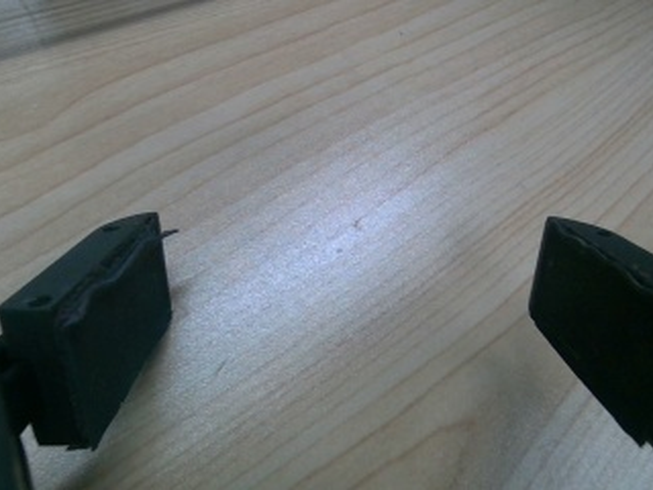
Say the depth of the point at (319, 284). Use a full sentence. Measured from the camera, the point at (319, 284) is 0.109m away.
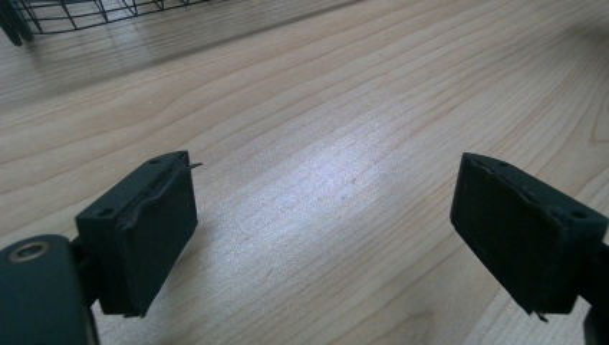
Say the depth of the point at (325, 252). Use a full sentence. Measured from the camera, the point at (325, 252) is 0.112m away.
